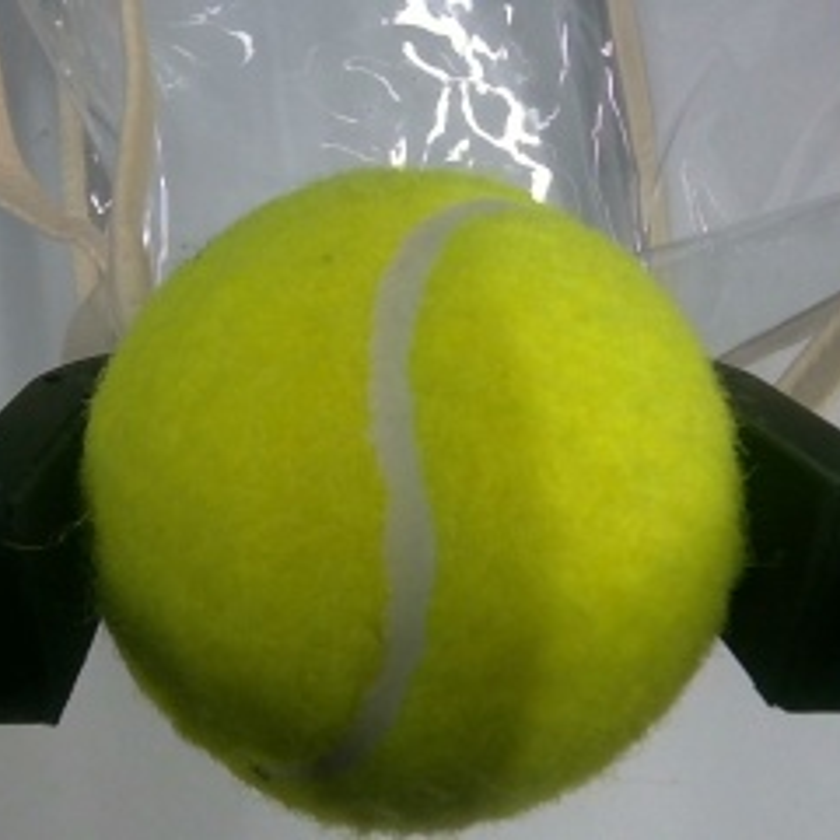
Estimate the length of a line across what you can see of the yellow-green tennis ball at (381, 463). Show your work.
Real span ~ 6.3 cm
Opposite edges: (200, 253), (624, 747)
Apparent span = sqrt((624 - 200)**2 + (747 - 253)**2) = 651 px
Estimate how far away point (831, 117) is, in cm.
33.4
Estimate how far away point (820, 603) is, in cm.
7.5
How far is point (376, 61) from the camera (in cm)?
33.4
